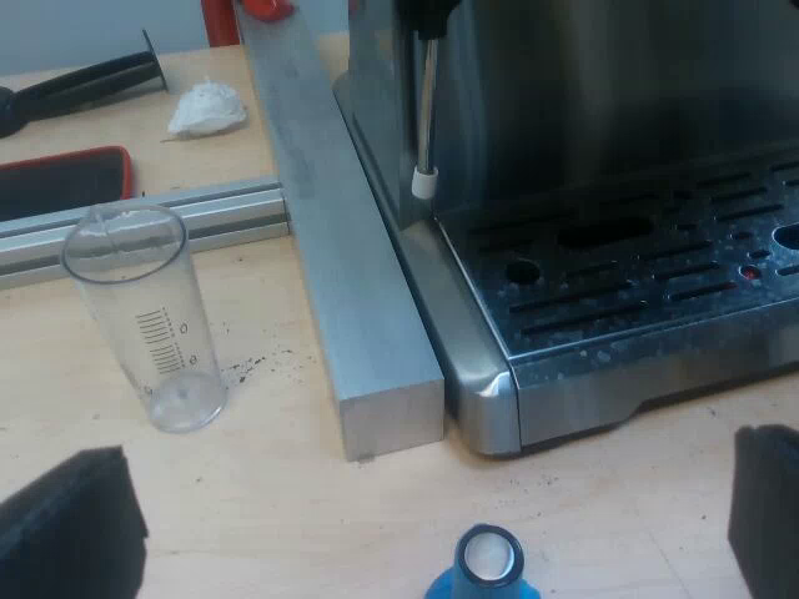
estimated width of the crumpled white tissue:
0.053 m
camera range to the thick metal bar:
0.421 m
the aluminium rail at pixel (237, 215) ↔ the blue tamper at pixel (487, 564) distance:
0.292 m
range the espresso machine at pixel (599, 187) to the thick metal bar at pixel (337, 237):
0.154 m
